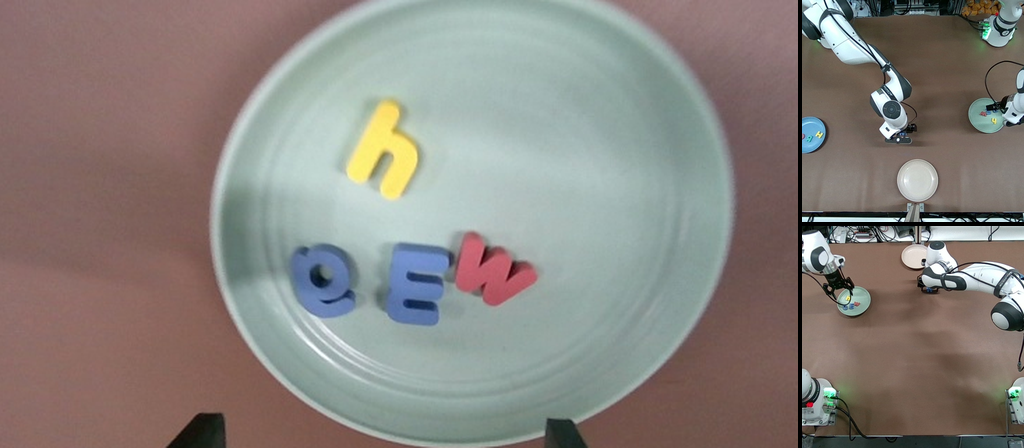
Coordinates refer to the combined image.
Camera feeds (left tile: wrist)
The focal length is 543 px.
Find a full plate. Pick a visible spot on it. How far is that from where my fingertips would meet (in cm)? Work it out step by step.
Where the fingertips would meet: pixel (386, 444), depth: about 16.4 cm
Full plate: pixel (639, 149), depth: about 21.2 cm
Forward = object depth - fingertip depth = 21.2 - 16.4 = 4.8 cm
Right of the fingertips: about 9.7 cm
Down from the fingertips: about -9.8 cm
Straight-line distance = sqrt(forward^2 + right^2 + down^2) = sqrt(4.8^2 + 9.7^2 + (-9.8)^2) = 14.6 cm
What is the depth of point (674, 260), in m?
0.226
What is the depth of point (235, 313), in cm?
21.6
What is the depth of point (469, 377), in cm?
26.1
